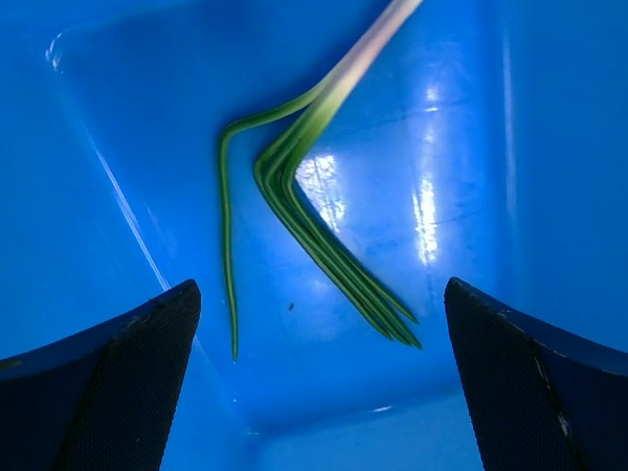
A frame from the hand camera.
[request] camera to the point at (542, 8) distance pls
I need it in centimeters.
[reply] about 19.0 centimeters
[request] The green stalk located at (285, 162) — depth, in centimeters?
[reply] about 23.2 centimeters
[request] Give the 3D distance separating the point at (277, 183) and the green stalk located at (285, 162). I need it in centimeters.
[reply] about 1.4 centimeters
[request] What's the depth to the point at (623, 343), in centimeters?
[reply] about 20.6 centimeters
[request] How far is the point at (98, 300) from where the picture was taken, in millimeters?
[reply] about 220 millimeters
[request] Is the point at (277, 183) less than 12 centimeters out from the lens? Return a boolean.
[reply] false
